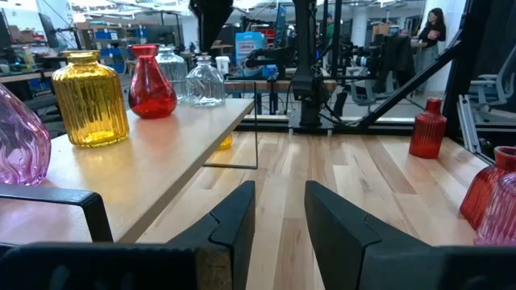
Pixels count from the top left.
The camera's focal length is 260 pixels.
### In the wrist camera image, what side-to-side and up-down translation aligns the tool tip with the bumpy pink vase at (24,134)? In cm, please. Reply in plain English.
Move the gripper 18.0 cm to the left and 0.1 cm up.

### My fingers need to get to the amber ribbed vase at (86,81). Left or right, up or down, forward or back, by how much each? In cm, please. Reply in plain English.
The amber ribbed vase at (86,81) is 17.7 cm to the left, 3.0 cm up and 15.7 cm forward.

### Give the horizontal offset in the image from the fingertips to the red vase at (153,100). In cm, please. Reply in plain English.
About 16.1 cm to the left.

